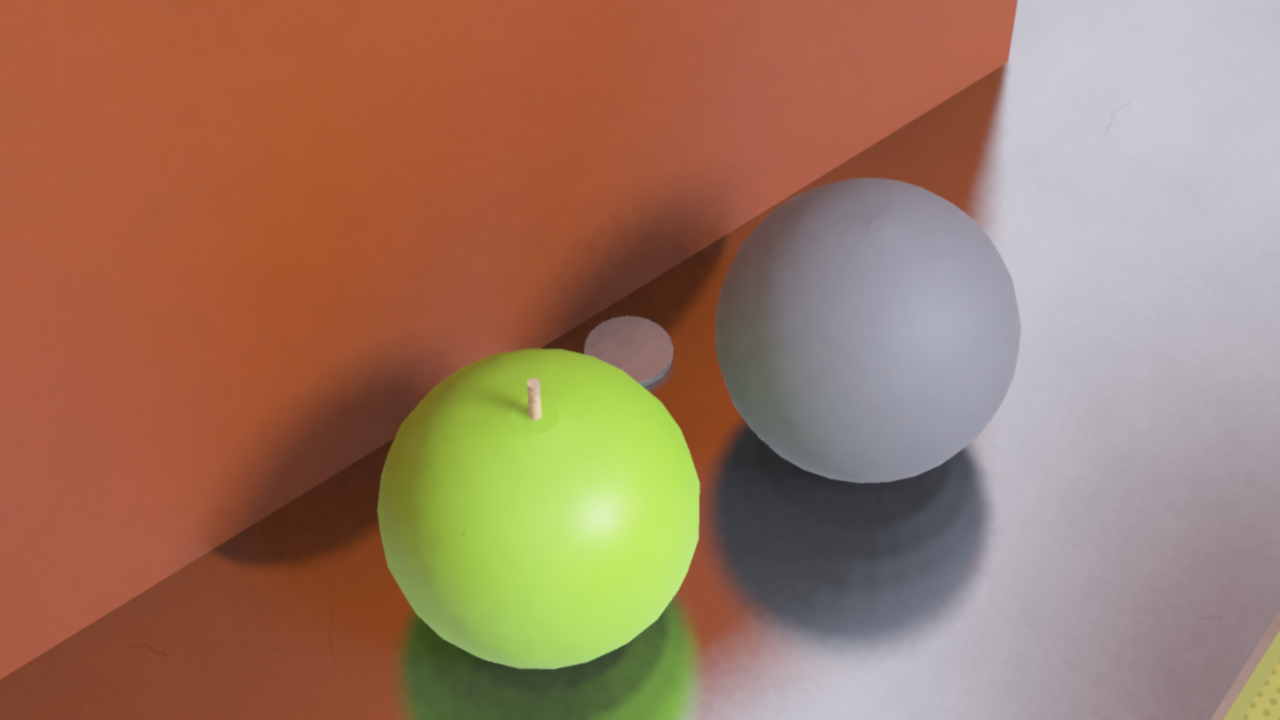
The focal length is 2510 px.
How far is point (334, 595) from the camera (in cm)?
54.5
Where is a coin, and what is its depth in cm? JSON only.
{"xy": [632, 347], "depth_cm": 58.8}
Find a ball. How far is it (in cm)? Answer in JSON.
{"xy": [867, 330], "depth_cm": 51.6}
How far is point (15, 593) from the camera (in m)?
0.516
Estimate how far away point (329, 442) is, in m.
0.557
